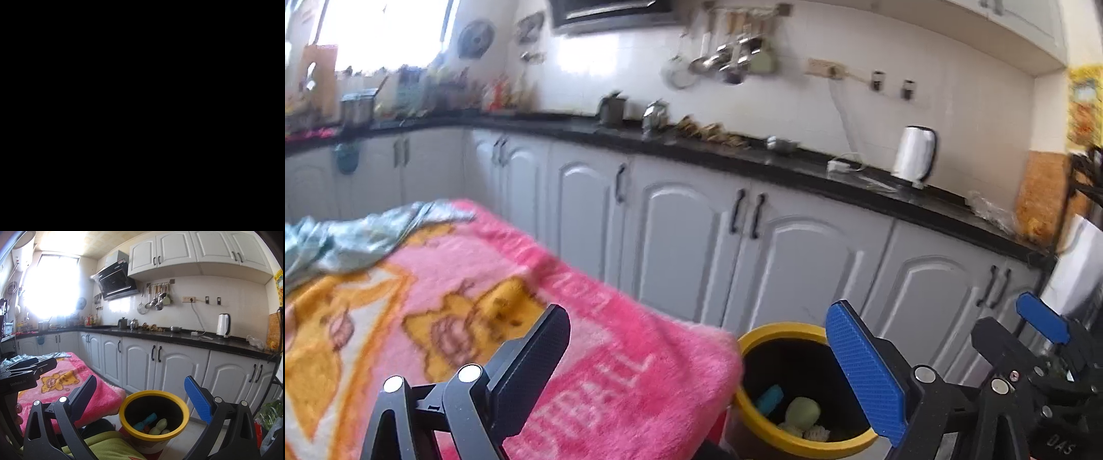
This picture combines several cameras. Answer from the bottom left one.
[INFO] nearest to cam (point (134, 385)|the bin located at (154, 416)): the bin located at (154, 416)
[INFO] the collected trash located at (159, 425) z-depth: 41.4 cm
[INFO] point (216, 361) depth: 56.7 cm
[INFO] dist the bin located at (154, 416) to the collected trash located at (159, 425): 6.3 cm
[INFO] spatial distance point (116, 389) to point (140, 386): 63.9 cm
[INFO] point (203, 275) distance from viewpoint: 90.7 cm
